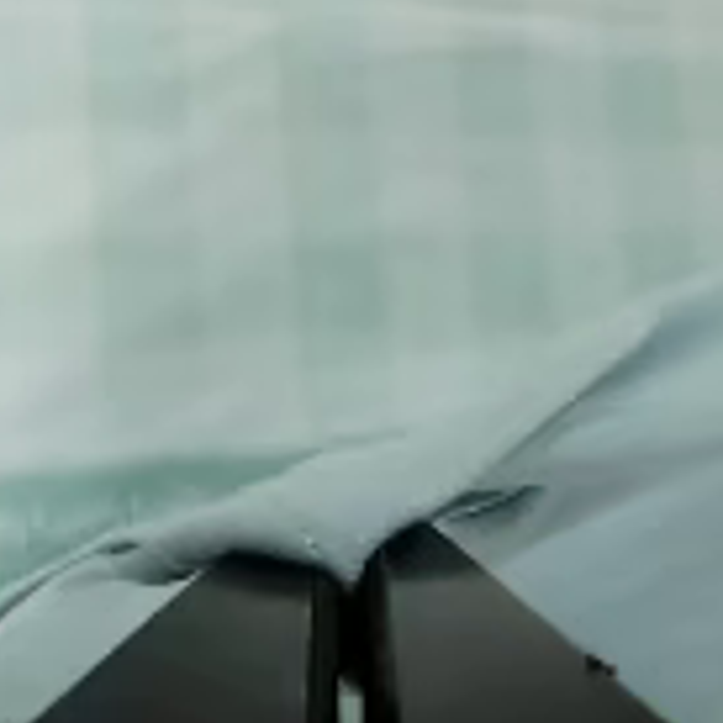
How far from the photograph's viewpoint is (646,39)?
1.906 feet

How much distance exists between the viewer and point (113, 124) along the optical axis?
0.48m

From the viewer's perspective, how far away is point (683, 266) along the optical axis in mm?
573

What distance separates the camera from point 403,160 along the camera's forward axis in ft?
1.72

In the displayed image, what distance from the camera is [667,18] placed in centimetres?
58.8

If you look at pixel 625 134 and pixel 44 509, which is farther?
pixel 625 134

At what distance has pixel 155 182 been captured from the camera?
479mm

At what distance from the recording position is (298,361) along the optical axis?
492 millimetres

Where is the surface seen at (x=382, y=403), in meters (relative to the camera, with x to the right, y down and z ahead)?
(0.008, 0.017, 0.504)

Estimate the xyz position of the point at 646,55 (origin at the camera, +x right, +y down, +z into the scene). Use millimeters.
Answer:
(131, -141, 580)

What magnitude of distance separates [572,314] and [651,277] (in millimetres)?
47

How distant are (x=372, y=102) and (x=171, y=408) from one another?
154 mm

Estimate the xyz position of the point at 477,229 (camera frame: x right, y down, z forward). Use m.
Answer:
(0.049, -0.056, 0.532)

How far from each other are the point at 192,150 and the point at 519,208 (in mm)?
145

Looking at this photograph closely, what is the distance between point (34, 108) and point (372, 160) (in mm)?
136

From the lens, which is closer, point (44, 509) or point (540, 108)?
point (44, 509)

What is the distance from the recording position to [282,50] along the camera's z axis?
508mm

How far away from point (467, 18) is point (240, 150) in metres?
0.12

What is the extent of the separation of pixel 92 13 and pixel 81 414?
0.15 m

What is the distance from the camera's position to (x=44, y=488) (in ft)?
1.46
